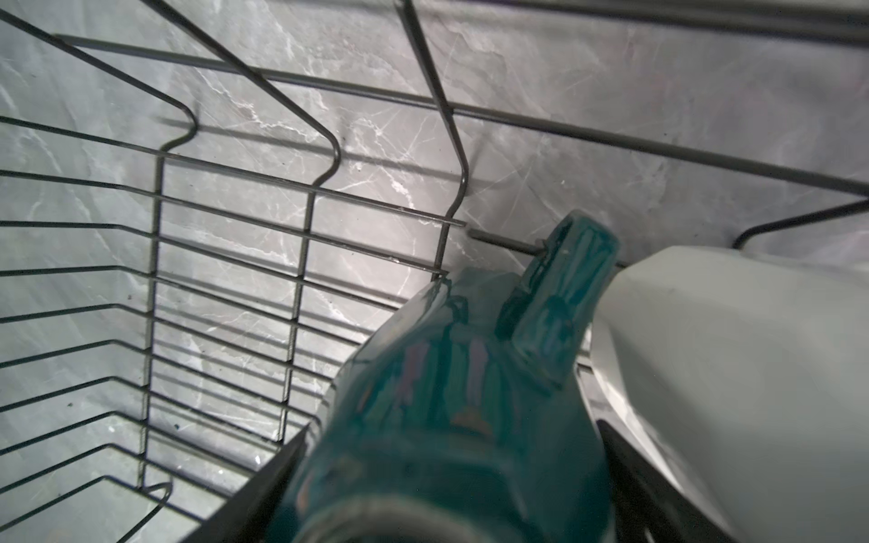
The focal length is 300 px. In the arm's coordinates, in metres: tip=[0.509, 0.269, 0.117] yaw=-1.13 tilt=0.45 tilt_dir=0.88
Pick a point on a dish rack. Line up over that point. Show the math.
Dish rack: at (170, 489)
Going straight down, the gripper lands at: (481, 340)
Error right in the image: about -0.248 m
Error up in the image: about -0.128 m
Image right, in the arm's axes = (cos(yaw), sin(yaw)) = (cos(-1.13), sin(-1.13)) = (0.427, -0.904)
Image up, in the arm's axes = (-sin(yaw), cos(yaw)) = (0.904, 0.427)
Move = error right * image right + error up * image up = -0.248 * (0.427, -0.904) + (-0.128) * (0.904, 0.427) = (-0.222, 0.170) m
Goal = tip + move = (0.509, 0.269) + (-0.222, 0.170) = (0.287, 0.439) m
Distance to move = sqrt((-0.222)^2 + 0.170^2) = 0.280 m
Lined up to begin with (within 0.02 m)? 0.280 >= 0.02, so no
